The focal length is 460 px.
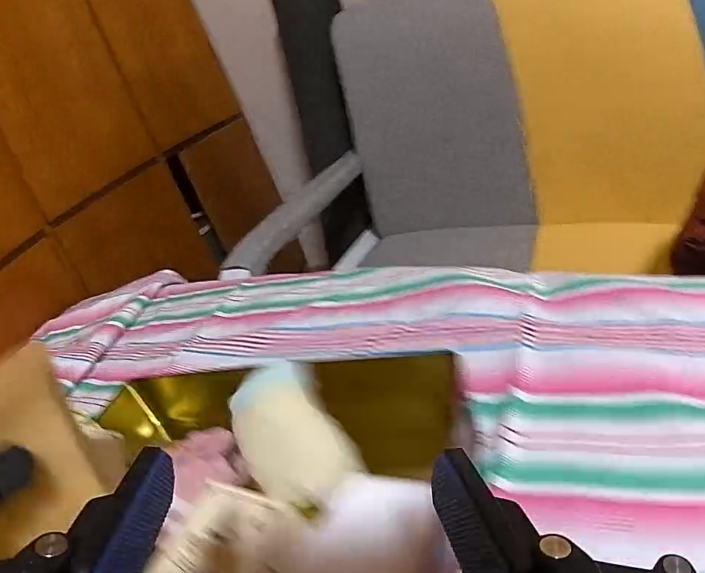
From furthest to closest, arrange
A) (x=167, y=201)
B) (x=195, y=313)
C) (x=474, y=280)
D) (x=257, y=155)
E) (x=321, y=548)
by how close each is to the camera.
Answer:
(x=257, y=155)
(x=167, y=201)
(x=195, y=313)
(x=474, y=280)
(x=321, y=548)

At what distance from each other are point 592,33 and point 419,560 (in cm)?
84.6

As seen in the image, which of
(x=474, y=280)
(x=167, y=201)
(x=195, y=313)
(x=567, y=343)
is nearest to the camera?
(x=567, y=343)

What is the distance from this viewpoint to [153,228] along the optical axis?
1.077 metres

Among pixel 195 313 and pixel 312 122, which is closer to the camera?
pixel 195 313

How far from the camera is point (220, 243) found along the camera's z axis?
1276 millimetres

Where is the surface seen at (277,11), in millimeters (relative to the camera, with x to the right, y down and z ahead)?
(-171, -720, 1018)

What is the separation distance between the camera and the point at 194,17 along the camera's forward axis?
120.4cm

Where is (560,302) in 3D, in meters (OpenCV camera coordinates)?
(0.158, 0.009, 0.320)

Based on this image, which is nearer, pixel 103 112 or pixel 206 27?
pixel 103 112

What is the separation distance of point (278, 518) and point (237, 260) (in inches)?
22.85

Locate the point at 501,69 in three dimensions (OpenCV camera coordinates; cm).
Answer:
(28.6, -40.9, 75.4)

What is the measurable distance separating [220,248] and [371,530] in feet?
3.963

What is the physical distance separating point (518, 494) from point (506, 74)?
2.538 ft

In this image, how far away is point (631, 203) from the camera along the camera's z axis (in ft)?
2.370

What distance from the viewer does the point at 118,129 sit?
988mm

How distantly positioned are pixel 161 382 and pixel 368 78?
2.639 feet

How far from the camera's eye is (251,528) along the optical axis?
16.1cm

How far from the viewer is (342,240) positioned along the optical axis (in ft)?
3.744

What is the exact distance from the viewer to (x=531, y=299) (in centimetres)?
32.9

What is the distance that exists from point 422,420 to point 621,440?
0.379ft

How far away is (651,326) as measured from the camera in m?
0.263

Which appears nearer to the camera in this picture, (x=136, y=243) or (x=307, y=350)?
(x=307, y=350)
